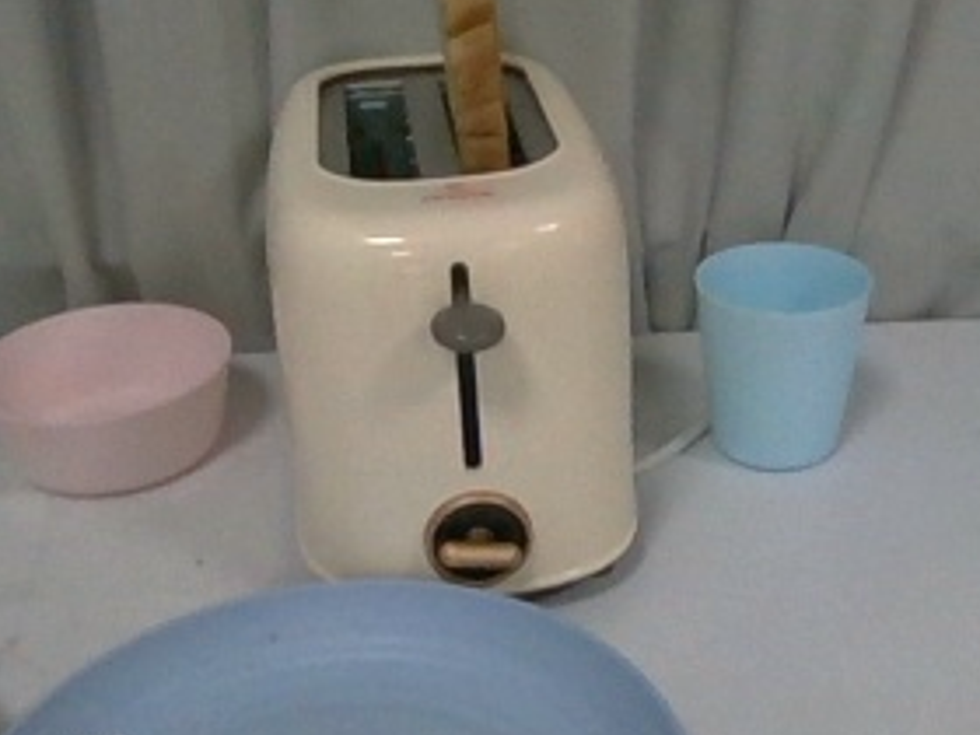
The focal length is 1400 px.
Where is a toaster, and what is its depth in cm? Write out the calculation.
Pixel: (449, 299)
Edge pixels: (276, 331), (626, 320)
Size in the image = √((626 - 276)² + (331 - 320)²) = 350 px
True size ≈ 12.6 cm
Distance from the camera = focal length · true size / size in the image = 1400 · 12.6 / 350 = 50.4 cm
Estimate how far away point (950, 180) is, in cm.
70.3
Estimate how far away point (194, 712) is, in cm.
48.5
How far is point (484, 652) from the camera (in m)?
0.500
